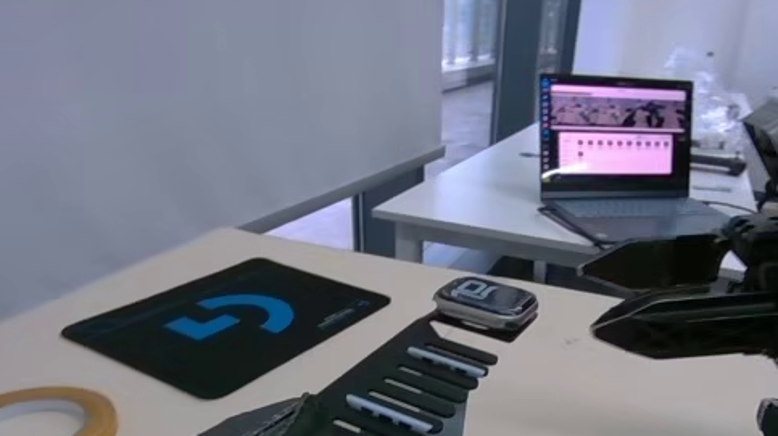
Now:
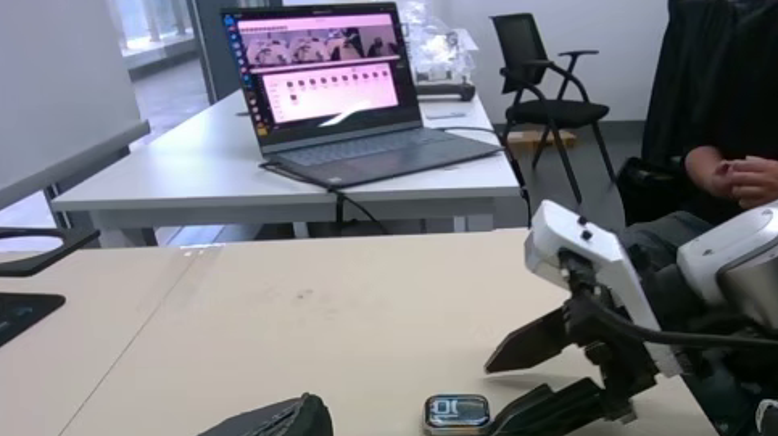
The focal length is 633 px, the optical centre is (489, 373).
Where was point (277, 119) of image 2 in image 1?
[562, 171]
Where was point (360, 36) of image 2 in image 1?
[653, 108]
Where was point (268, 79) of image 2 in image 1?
[563, 135]
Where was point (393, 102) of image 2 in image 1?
[667, 170]
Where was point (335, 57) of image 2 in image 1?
[626, 123]
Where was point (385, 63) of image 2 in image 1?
[669, 135]
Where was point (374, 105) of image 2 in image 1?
[649, 171]
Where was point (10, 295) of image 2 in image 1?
[354, 288]
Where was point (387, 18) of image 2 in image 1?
[682, 95]
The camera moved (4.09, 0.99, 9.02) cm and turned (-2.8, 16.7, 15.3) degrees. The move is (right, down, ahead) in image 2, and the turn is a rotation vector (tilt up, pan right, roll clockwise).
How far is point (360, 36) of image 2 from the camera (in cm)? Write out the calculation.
In image 1: (653, 108)
Lens distortion: small
Corrected for the turn = (653, 108) rotated by (2.8, -16.7, -15.3) degrees = (389, 66)
Shift in y = 66 - 36 = 30 px
Pixels from centre = 66 - 373 = -307 px
Depth = (focal length * move down - pixels from centre * move ahead) / shift = (633 * 0.99 - (-307) * 9.02) / 30 = (626.67 - (-2769.14)) / 30 = 3395.81 / 30 = 113.2 cm
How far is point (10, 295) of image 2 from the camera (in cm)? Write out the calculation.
In image 1: (354, 288)
Lens distortion: small
Corrected for the turn = (354, 288) rotated by (2.8, -16.7, -15.3) degrees = (117, 315)
Shift in x = 117 - 10 = 107 px
Pixels from centre = 117 - 489 = -372 px
Depth = (focal length * move right - pixels from centre * move ahead) / shift = (633 * 4.09 - (-372) * 9.02) / 107 = (2588.97 - (-3355.44)) / 107 = 5944.41 / 107 = 55.6 cm
